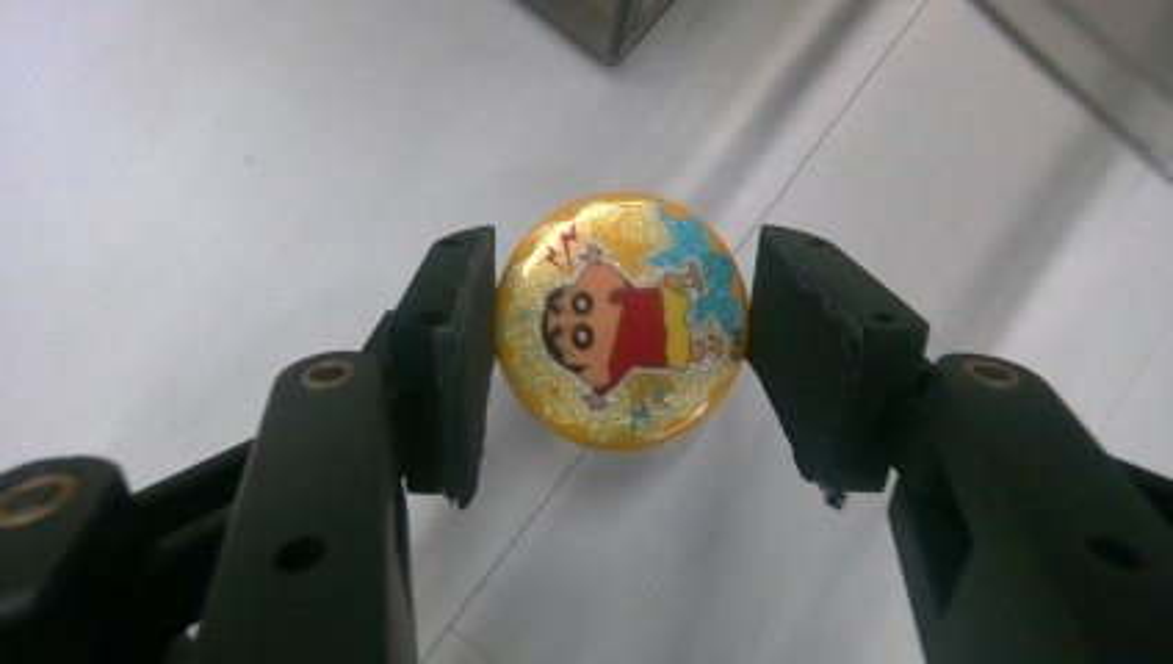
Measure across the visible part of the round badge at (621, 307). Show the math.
True span ≈ 4.2 cm
Edge pixels: (621, 195), (621, 446)
Span in the image = 446 − 195 = 251 px
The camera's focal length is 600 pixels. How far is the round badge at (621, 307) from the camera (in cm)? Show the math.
Depth = focal length × true span / span in the image = 600 × 4.2 / 251 = 10.0 cm
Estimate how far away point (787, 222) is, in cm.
13.6
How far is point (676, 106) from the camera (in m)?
0.14
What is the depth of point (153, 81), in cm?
13.1
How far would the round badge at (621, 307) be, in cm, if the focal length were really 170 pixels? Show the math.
Depth = focal length × true span / span in the image = 170 × 4.2 / 251 = 2.8 cm
